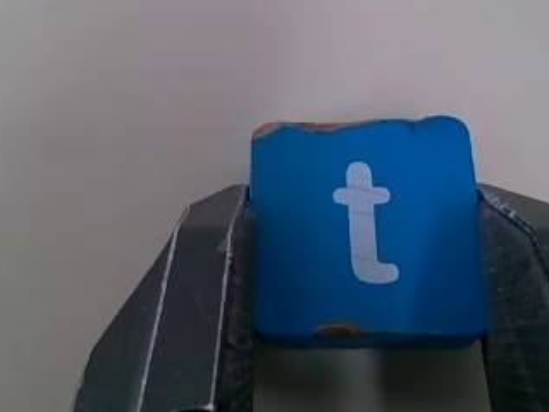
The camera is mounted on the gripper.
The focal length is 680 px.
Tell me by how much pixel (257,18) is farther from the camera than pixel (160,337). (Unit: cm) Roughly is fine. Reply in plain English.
6 centimetres behind.
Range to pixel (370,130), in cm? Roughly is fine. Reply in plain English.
Around 10 centimetres.
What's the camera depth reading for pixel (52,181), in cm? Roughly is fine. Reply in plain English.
11 centimetres, roughly.
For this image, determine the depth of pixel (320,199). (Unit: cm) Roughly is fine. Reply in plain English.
I'd say 10 centimetres.
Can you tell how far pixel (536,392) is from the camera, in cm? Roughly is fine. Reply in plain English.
Around 7 centimetres.
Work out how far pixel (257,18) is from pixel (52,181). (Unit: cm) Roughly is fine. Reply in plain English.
Somewhere around 5 centimetres.
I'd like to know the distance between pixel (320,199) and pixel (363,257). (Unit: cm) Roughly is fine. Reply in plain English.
Approximately 1 centimetre.
